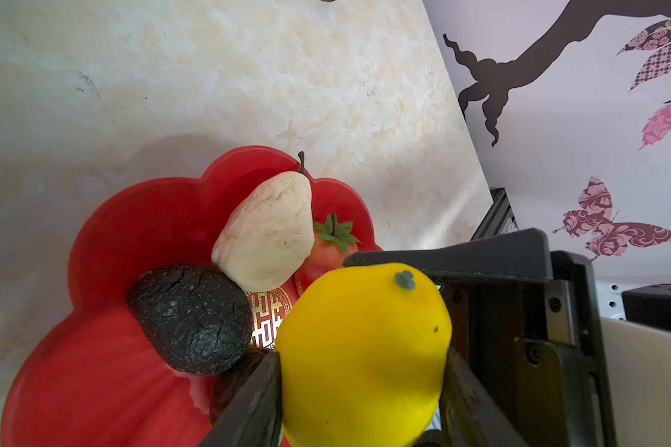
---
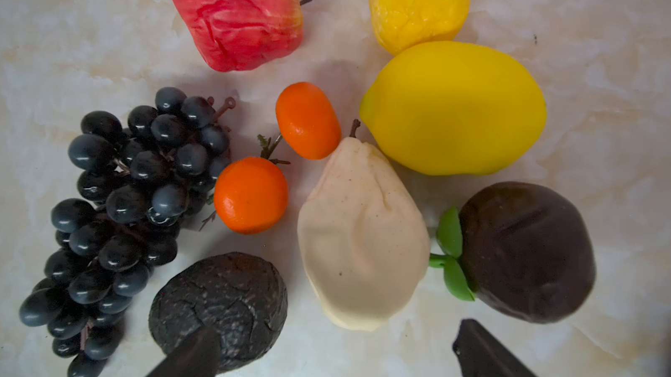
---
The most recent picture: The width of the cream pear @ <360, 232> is 2.3 inches.
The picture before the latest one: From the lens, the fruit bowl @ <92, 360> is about 5.7 inches away.
